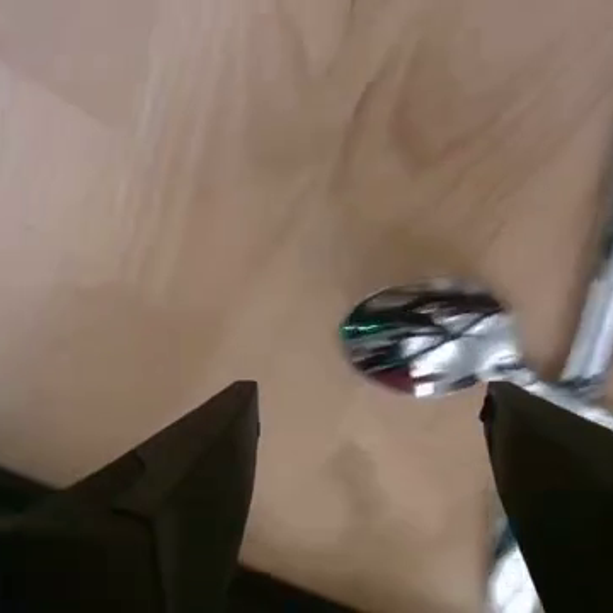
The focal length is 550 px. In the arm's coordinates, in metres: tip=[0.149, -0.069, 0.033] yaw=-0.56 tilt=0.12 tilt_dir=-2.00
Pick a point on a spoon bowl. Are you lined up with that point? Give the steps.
Spoon bowl: at (426, 338)
Spot straight below the gripper: (365, 310)
Gap right in the picture ≈ 0.016 m
Gap up in the picture ≈ -0.007 m
Picture right, in the arm's axes = (cos(yaw), sin(yaw)) = (cos(-0.56), sin(-0.56)) = (0.847, -0.531)
Picture up, in the arm's axes = (-sin(yaw), cos(yaw)) = (0.531, 0.847)
Move = gap right × picture right + gap up × picture up = 0.016 × (0.847, -0.531) + (-0.007) × (0.531, 0.847) = (0.010, -0.014) m
New position = tip + move = (0.149, -0.069) + (0.010, -0.014) = (0.159, -0.083) m
Length of the move = √(0.010² + (-0.014)²) = 0.017 m
Lined up (within 0.02 m)? 0.017 < 0.02, so yes
